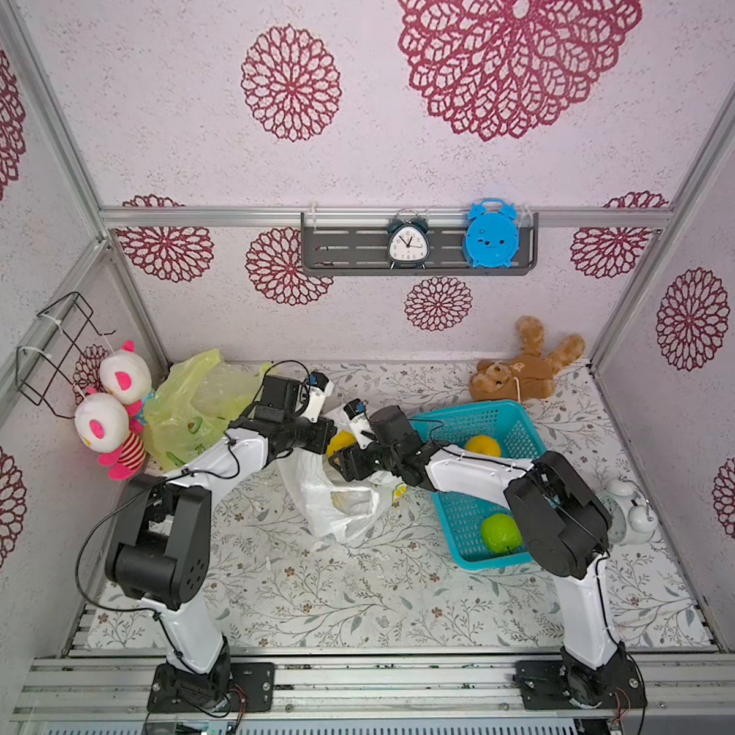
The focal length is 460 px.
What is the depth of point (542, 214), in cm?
93.2
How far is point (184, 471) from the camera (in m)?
0.54
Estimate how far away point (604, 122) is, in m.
0.83
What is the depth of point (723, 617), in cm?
86.6
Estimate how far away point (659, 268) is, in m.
1.03
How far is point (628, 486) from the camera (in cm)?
84.8
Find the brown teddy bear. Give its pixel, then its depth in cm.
(530, 375), 111.0 cm
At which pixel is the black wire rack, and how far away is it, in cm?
(46, 365), 76.5 cm
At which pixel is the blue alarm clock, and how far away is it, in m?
(492, 230), 0.917 m
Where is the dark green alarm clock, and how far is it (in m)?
(409, 243), 0.919 m
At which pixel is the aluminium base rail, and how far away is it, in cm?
(713, 685), 77.2 cm
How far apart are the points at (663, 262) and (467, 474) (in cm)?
76.1
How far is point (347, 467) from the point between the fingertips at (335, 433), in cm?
9.5
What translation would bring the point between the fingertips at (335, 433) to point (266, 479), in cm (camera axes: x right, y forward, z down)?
-15.9, 6.9, 10.6
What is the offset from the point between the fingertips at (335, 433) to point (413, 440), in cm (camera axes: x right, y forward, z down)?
14.2, -15.6, 0.3
